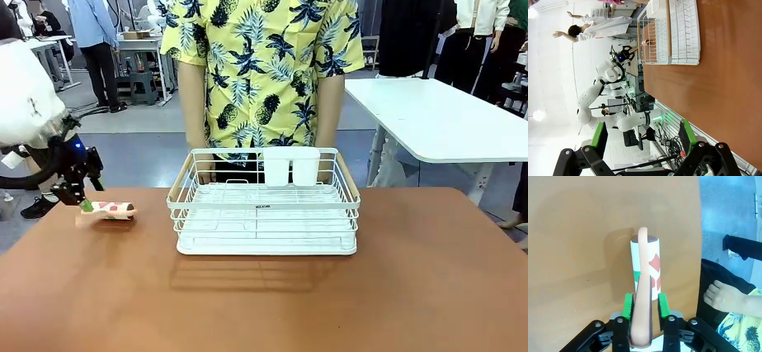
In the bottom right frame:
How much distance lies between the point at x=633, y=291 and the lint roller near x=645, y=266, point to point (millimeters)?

121 mm

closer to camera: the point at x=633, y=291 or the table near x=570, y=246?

the table near x=570, y=246

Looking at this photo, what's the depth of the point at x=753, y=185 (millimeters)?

1845 mm

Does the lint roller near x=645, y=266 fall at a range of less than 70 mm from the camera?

no

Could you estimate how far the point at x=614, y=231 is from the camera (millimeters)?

217 mm

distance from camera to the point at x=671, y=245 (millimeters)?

274 mm

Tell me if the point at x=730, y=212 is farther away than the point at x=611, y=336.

yes

